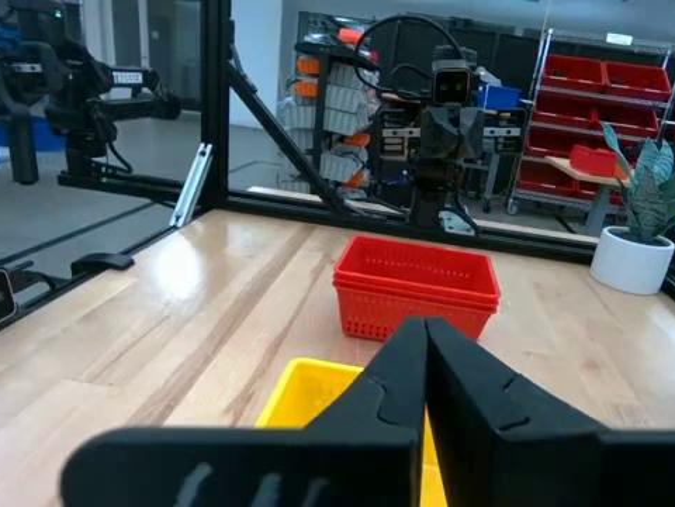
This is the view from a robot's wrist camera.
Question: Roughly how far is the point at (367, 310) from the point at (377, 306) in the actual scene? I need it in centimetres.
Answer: about 1 cm

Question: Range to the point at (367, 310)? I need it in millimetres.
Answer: about 427 mm

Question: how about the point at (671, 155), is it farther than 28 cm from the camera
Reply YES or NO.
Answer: YES

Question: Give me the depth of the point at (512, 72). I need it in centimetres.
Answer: about 389 cm

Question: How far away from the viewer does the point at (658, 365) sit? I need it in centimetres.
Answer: about 43 cm

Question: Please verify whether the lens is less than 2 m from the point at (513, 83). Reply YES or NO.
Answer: NO

